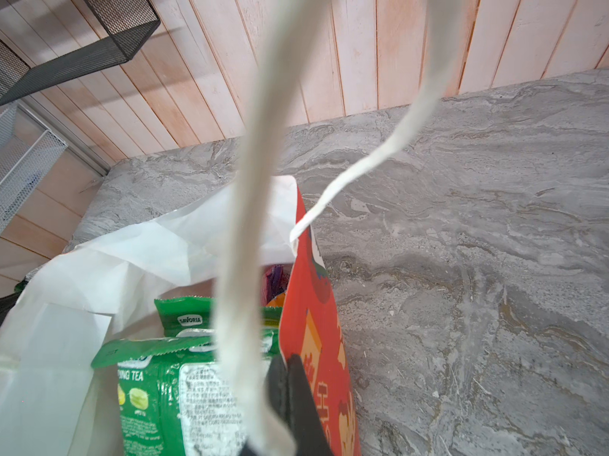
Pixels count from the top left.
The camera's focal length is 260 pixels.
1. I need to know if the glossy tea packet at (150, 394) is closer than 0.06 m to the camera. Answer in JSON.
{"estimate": false}
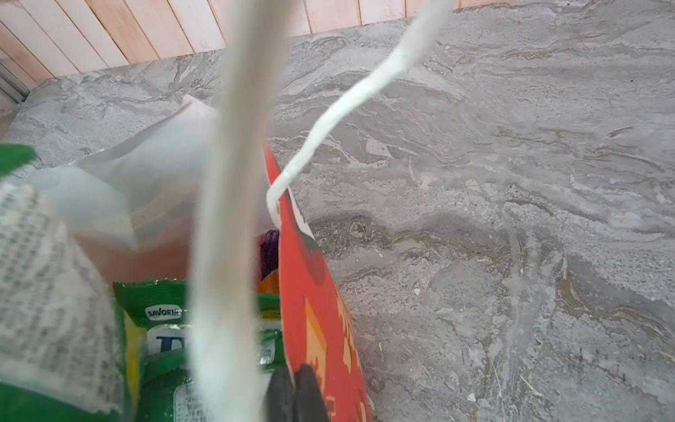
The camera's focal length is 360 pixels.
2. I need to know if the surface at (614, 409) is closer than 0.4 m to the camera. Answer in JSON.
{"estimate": true}
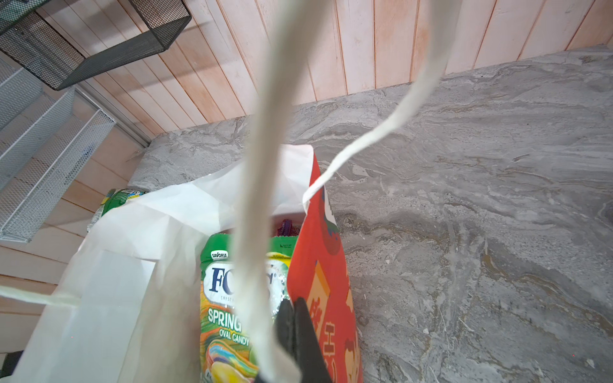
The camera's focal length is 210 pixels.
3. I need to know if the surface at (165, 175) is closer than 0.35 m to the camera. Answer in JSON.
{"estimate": false}
